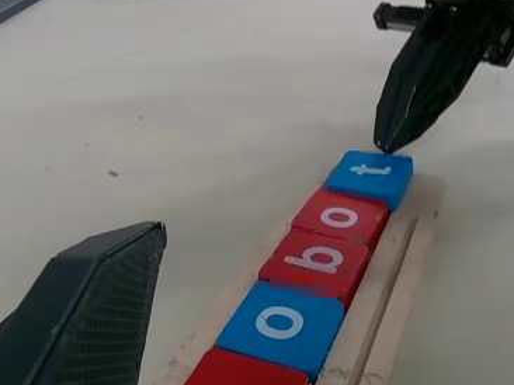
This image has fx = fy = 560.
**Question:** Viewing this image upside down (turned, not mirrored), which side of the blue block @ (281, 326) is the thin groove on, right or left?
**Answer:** left

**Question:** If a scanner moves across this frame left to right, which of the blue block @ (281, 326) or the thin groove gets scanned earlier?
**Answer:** the blue block

